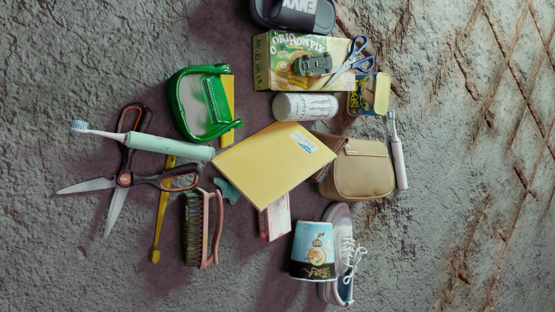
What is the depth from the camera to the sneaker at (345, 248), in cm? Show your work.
Edge pixels: (346, 203), (339, 306)
Actual span across the line of sight ~ 23.8 cm
Apparent span = sqrt((346 - 339)**2 + (306 - 203)**2) = 103 px
Focal length ~ 400 px
Distance from the camera = focal length * actual span / apparent span = 400 * 23.8 / 103 = 92.4 cm
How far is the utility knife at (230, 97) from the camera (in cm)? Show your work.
Edge pixels: (226, 74), (226, 146)
Actual span across the line of sight ~ 13.6 cm
Apparent span = 146 - 74 = 72 px
Distance from the camera = focal length * actual span / apparent span = 400 * 13.6 / 72 = 75.6 cm
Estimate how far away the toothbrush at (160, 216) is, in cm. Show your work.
Edge pixels: (170, 155), (153, 263)
Actual span across the line of sight ~ 19.0 cm
Apparent span = sqrt((170 - 153)**2 + (263 - 155)**2) = 109 px
Distance from the camera = focal length * actual span / apparent span = 400 * 19.0 / 109 = 69.7 cm
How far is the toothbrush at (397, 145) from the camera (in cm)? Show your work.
Edge pixels: (391, 110), (403, 190)
Actual span across the line of sight ~ 21.6 cm
Apparent span = sqrt((403 - 391)**2 + (190 - 110)**2) = 81 px
Distance from the camera = focal length * actual span / apparent span = 400 * 21.6 / 81 = 106.7 cm
